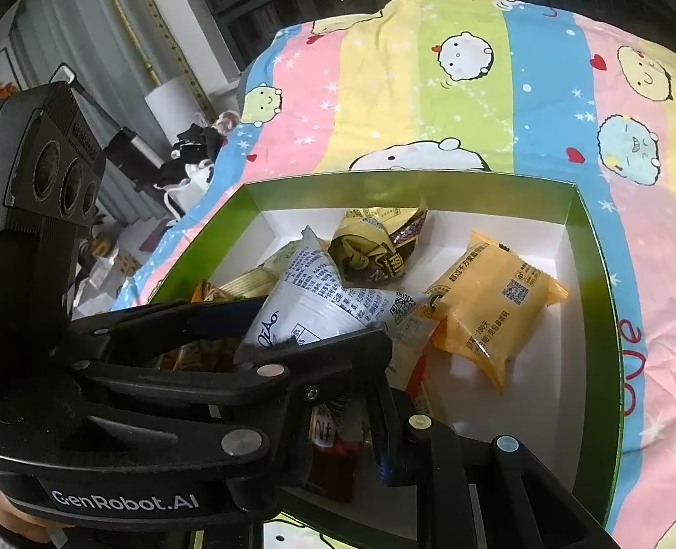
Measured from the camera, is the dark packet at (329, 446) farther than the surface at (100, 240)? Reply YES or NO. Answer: NO
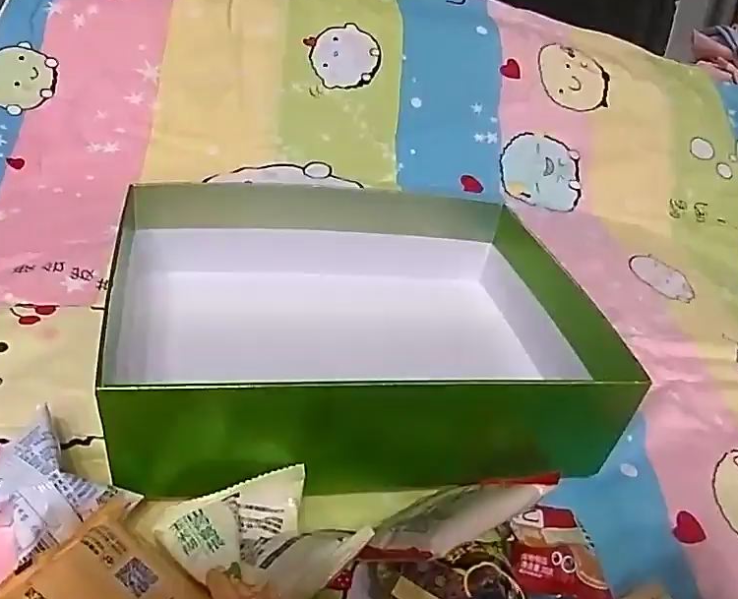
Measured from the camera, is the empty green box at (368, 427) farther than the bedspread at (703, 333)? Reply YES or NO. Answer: NO
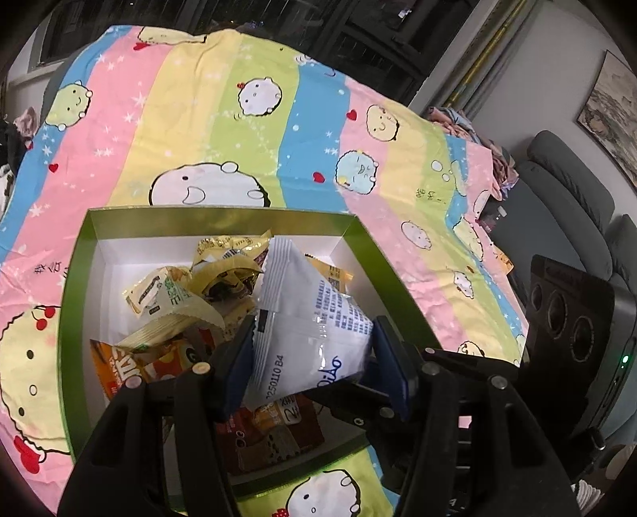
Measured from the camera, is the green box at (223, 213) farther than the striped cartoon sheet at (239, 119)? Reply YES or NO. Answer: NO
